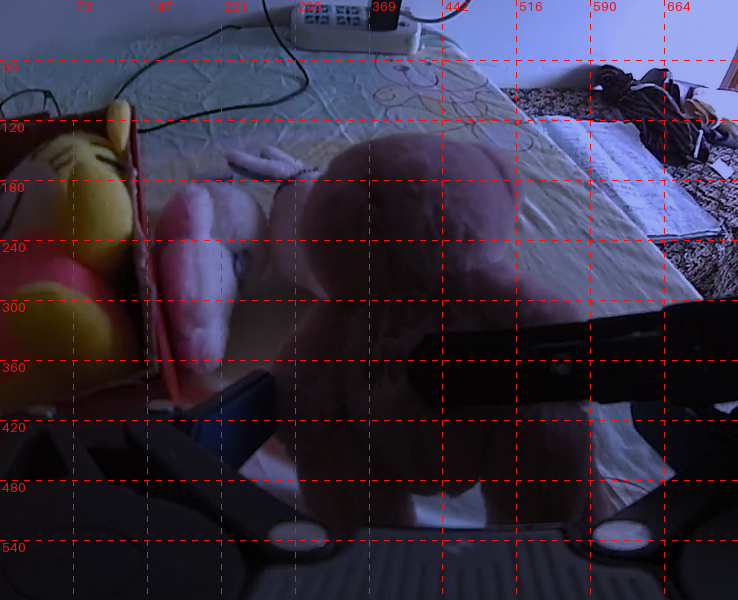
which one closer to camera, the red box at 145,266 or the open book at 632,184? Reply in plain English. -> Comparing the red box at 145,266 and the open book at 632,184, the smaller distance from the camera belongs to the red box.
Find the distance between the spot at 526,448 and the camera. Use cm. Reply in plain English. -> The spot at 526,448 sits 11.8 centimetres from the camera.
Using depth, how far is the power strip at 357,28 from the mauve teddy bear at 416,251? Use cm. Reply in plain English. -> The 3D distance between the power strip at 357,28 and the mauve teddy bear at 416,251 comes to 59.7 centimetres.
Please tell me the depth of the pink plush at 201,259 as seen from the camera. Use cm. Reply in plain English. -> The pink plush at 201,259 has a depth from the camera of 28.8 centimetres.
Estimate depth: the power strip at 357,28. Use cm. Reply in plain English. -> The power strip at 357,28 is at a depth of 63.4 centimetres.
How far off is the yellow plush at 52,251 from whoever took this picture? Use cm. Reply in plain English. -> From the viewpoint of this photo, the yellow plush at 52,251 is 20.3 centimetres away.
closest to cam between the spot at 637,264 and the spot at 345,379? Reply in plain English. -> Measured from the camera, the closer of the spot at 637,264 and the spot at 345,379 is the spot at 345,379.
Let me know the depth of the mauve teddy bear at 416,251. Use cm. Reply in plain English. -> By my estimate, the mauve teddy bear at 416,251 is 13.3 centimetres from the camera.
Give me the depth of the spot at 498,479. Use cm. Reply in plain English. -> The spot at 498,479 appears at a camera distance of 12.1 centimetres.
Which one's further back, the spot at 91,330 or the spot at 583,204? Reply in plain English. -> Of the spot at 91,330 and the spot at 583,204, the one with the larger depth is the spot at 583,204.
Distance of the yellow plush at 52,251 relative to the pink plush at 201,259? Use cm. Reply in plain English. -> The real-world distance between the pink plush at 201,259 and the yellow plush at 52,251 is approximately 9.5 centimetres.
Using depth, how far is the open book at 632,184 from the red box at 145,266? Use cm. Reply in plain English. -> From the open book at 632,184 to the red box at 145,266 it is 72.4 centimetres.
